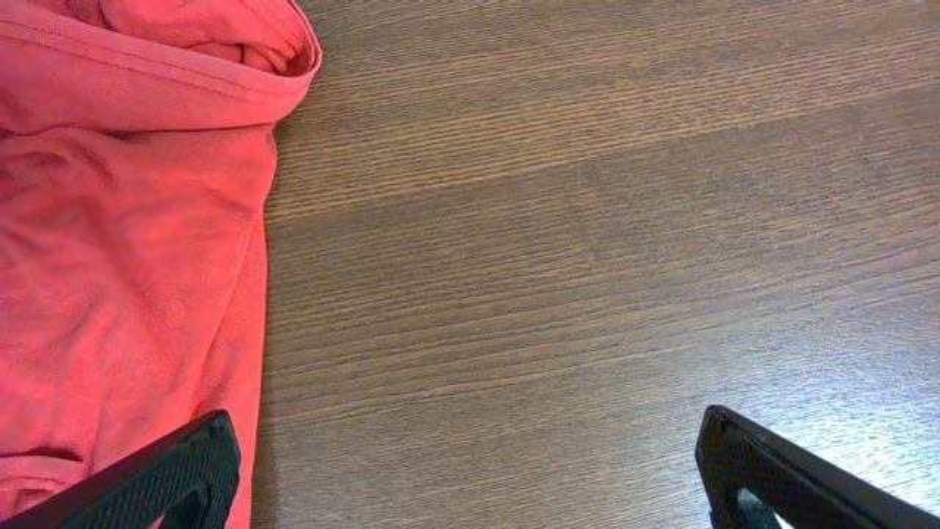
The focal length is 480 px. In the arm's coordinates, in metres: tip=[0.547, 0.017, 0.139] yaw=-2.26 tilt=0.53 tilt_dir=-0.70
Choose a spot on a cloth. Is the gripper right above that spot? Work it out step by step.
Cloth: at (152, 85)
Going straight down, the gripper lands at: (466, 353)
Error right in the image ≈ -0.145 m
Error up in the image ≈ 0.122 m
Image right, in the arm's axes = (cos(yaw), sin(yaw)) = (cos(-2.26), sin(-2.26)) = (-0.636, -0.772)
Image up, in the arm's axes = (-sin(yaw), cos(yaw)) = (0.772, -0.636)
Move = error right * image right + error up * image up = -0.145 * (-0.636, -0.772) + 0.122 * (0.772, -0.636) = (0.186, 0.034) m
Target = tip + move = (0.547, 0.017) + (0.186, 0.034) = (0.733, 0.051) m
Length of the move = sqrt(0.186^2 + 0.034^2) = 0.189 m
Lined up (within 0.02 m)? 0.189 >= 0.02, so no
